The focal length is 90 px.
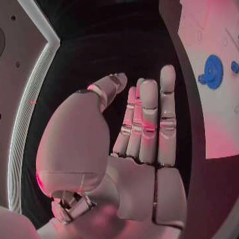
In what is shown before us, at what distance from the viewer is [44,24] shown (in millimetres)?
893

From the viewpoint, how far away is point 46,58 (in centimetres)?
102.8

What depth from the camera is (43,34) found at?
91.4cm

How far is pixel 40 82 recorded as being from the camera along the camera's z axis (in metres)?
0.95

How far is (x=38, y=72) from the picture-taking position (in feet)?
3.02

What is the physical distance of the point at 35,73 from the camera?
88.6 centimetres

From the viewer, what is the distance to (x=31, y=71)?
2.731 ft

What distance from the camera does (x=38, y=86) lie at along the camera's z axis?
36.90 inches
